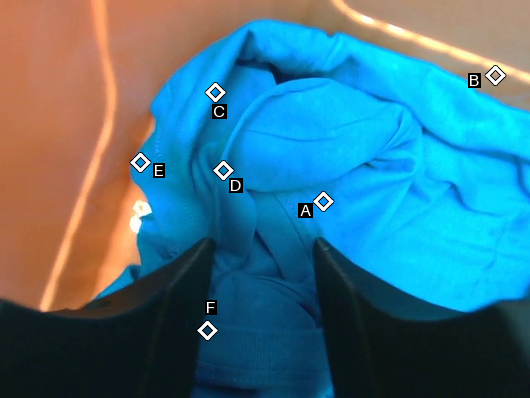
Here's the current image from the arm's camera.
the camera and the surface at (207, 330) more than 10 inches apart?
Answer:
nope
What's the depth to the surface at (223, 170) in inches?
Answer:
5.3 inches
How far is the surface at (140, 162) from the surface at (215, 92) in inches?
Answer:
1.8 inches
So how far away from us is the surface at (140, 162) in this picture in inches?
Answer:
5.7 inches
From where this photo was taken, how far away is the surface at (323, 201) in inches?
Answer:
5.9 inches
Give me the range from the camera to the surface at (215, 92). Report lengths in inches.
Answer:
5.3 inches
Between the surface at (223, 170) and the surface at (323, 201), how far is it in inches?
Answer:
1.9 inches
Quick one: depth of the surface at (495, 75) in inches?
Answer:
5.9 inches
